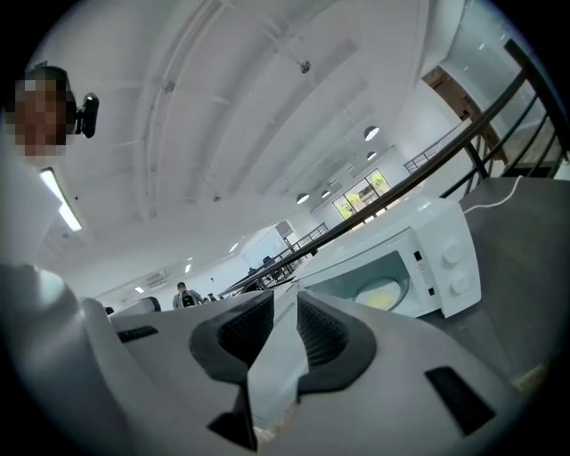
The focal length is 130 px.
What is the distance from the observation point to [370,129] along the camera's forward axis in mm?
3064

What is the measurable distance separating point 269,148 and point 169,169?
2.805 m

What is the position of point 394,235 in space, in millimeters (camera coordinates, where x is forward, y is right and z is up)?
(229, 224, -17)

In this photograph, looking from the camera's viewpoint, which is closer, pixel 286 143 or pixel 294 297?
pixel 294 297

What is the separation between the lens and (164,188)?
2.543 m

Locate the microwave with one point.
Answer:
[445, 259]

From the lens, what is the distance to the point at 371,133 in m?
3.093

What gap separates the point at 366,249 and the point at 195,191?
436.3 centimetres

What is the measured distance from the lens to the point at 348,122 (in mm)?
4075

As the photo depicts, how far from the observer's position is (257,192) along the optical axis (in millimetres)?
5548

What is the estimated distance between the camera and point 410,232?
8.18 inches

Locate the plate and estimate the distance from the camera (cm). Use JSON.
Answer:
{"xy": [378, 295], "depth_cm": 36.4}

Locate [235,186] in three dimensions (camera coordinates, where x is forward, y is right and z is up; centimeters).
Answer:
(447.8, -173.3, 142.4)

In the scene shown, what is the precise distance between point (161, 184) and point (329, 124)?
528.2 centimetres

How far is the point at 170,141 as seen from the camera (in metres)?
1.829

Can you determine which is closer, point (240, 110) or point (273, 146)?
point (240, 110)

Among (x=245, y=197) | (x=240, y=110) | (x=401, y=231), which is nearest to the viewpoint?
(x=401, y=231)

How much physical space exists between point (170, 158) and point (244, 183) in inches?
105.09

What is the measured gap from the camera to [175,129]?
67.49 inches
